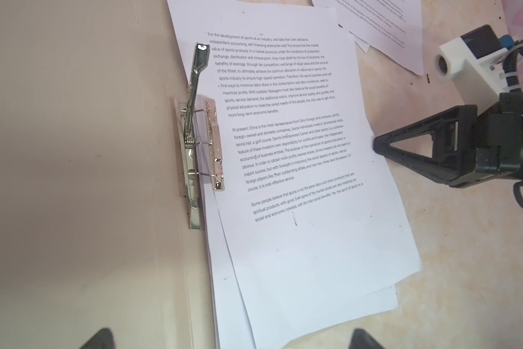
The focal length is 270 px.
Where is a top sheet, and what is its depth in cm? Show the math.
Location: (303, 242)
Edge pixels: (254, 4), (343, 322)
Size in the image = sqrt((343 - 254)^2 + (322 - 4)^2) = 330 px
True size: about 31.3 cm
Distance = focal length * true size / size in the image = 270 * 31.3 / 330 = 25.6 cm
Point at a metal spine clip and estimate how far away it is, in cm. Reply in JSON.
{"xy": [200, 148], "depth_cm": 20.9}
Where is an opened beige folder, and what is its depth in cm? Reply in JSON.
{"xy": [24, 160], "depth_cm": 17.5}
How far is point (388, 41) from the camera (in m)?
0.368
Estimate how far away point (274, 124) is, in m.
0.262
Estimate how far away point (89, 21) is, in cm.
20.4
